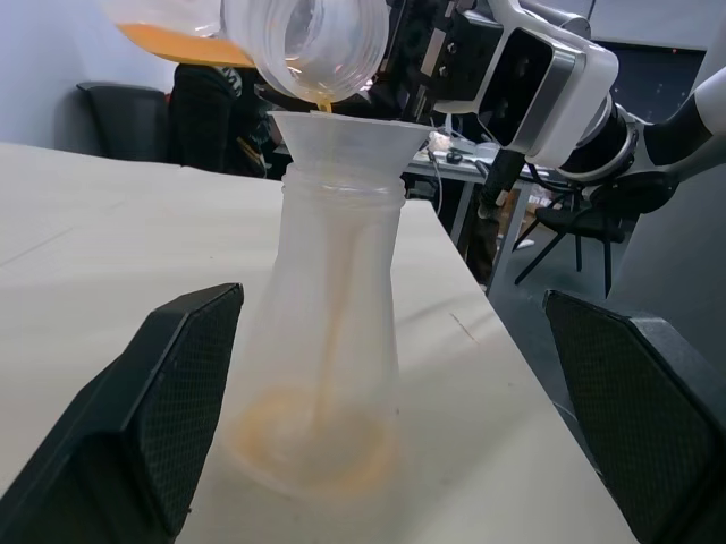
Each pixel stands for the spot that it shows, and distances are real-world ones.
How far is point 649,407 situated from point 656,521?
0.017 m

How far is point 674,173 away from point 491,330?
0.592 feet

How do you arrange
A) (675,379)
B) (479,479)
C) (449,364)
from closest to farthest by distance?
(675,379) < (479,479) < (449,364)

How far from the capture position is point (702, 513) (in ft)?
0.203

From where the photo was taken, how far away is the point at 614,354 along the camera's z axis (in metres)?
0.075

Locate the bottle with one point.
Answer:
[329, 341]

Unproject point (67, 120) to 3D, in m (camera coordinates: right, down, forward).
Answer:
(-0.580, -0.302, 0.870)

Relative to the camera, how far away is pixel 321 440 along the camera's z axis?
0.657ft

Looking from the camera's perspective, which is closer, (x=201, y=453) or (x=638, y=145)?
(x=201, y=453)

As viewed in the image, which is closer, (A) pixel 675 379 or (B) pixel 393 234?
(A) pixel 675 379

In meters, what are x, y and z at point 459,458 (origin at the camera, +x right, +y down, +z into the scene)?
(0.045, 0.087, 0.209)

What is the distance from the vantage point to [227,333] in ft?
0.295

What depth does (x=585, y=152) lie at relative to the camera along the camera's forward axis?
30.8 centimetres

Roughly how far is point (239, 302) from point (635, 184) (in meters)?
0.344

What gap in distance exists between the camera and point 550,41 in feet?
0.551

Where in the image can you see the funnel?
[346,137]

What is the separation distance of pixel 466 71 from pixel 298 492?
0.186 m

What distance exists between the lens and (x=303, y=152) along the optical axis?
0.136 m

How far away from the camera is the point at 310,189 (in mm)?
140
